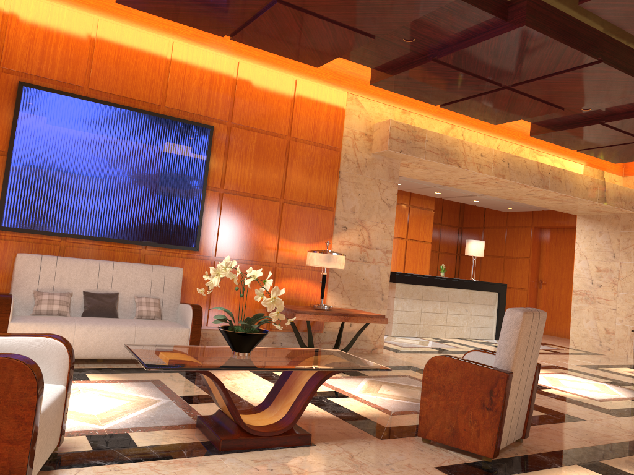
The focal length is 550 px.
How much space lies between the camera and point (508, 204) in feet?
40.6

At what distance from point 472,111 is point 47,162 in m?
5.00

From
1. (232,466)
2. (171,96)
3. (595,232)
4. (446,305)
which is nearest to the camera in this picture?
(232,466)

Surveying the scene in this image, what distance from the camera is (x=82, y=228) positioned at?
219 inches

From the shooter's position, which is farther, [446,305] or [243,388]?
[446,305]

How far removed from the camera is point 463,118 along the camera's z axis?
8549 mm

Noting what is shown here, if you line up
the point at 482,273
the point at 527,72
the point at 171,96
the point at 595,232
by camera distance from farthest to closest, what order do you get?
the point at 482,273, the point at 595,232, the point at 171,96, the point at 527,72

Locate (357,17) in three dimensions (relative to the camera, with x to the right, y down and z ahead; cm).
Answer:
(35, -172, 476)

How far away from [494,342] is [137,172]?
300 inches

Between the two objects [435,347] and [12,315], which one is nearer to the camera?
[12,315]

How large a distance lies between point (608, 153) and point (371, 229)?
3997 millimetres

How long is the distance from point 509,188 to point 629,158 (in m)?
1.82

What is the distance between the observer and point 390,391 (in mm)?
5161

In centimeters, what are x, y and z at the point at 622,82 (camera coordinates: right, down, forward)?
(312, -136, 560)

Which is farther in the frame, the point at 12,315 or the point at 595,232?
the point at 595,232

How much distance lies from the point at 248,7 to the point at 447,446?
383cm

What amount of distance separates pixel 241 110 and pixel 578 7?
3.91 metres

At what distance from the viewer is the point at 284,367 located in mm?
3224

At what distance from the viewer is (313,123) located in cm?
709

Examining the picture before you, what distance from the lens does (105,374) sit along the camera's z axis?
4.68 m

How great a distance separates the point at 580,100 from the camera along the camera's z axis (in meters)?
6.25

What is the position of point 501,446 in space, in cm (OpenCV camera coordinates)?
(118, 148, 350)

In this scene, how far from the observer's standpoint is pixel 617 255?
10722 millimetres
